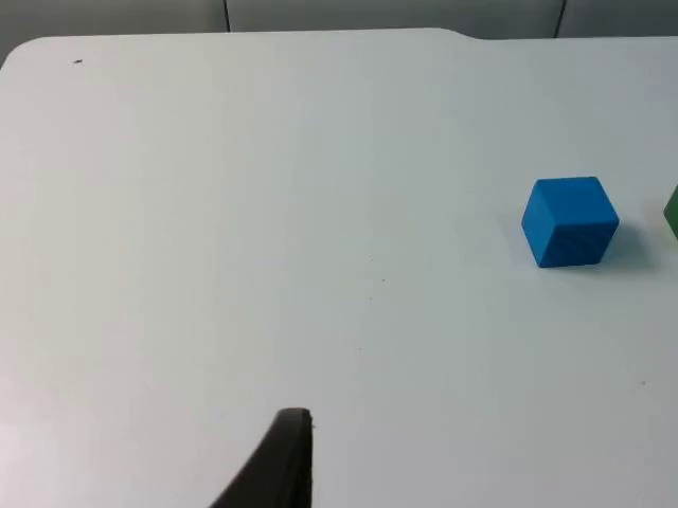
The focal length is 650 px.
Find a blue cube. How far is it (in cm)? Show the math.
Location: (569, 219)
Opposite edges: (522, 224), (619, 219)
Size in pixels = sqrt((619 - 522)^2 + (224 - 219)^2) = 97 px
Real size: about 7.8 cm
Depth = focal length * real size / size in pixels = 650 * 7.8 / 97 = 52.3 cm
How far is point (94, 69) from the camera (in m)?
0.707
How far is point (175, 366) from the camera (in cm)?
46.0
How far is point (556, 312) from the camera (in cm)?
49.2
